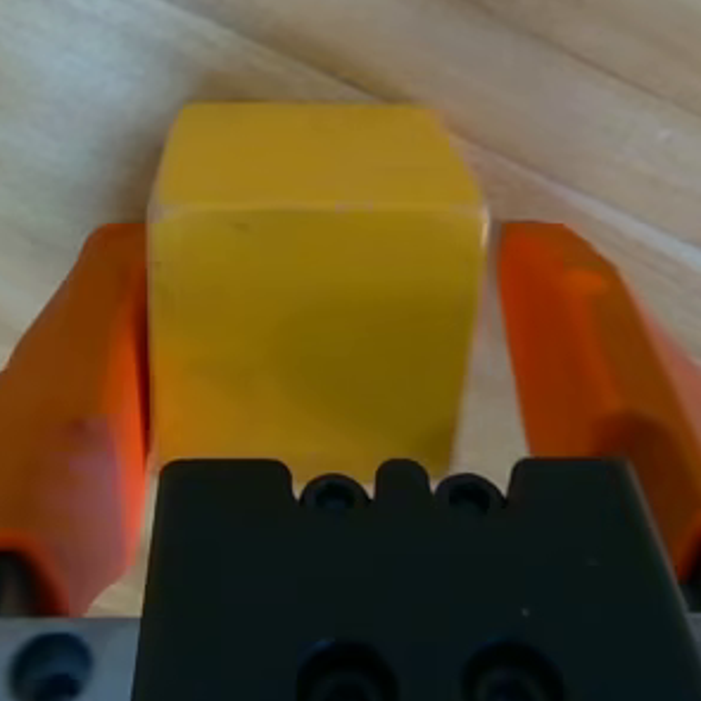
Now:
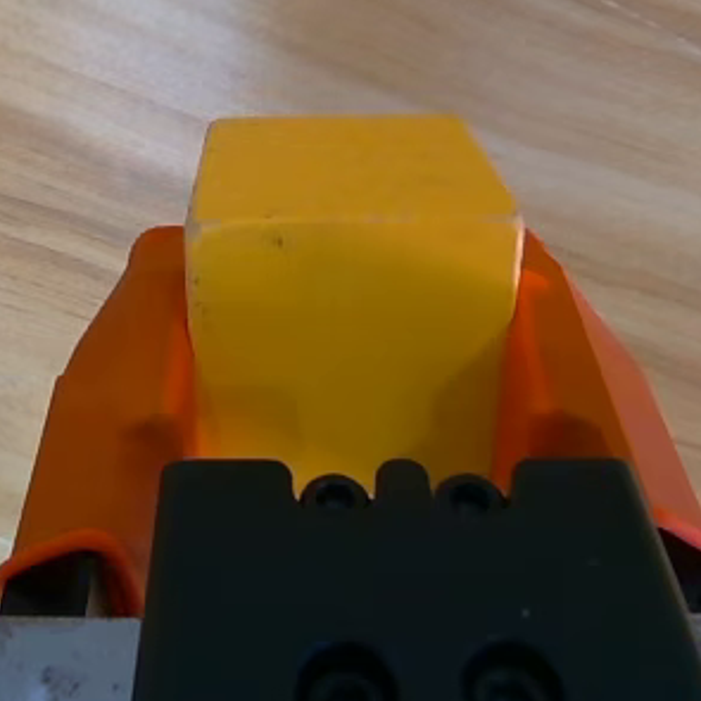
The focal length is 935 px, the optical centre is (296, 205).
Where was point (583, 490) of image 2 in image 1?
on the gripper
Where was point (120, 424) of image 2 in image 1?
on the gripper
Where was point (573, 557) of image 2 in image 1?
on the gripper
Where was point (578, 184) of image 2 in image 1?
out of view
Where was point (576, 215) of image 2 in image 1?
out of view
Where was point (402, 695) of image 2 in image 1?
on the gripper
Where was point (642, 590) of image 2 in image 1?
on the gripper
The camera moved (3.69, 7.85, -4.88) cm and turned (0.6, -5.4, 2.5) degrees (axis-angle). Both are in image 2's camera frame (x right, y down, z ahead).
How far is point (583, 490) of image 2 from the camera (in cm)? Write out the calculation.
Match in image 1: it moves with the camera, so can't triangulate
Depth ~ 8.0 cm
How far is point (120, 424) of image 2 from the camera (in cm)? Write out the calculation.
Match in image 1: it moves with the camera, so can't triangulate
Depth ~ 10.1 cm
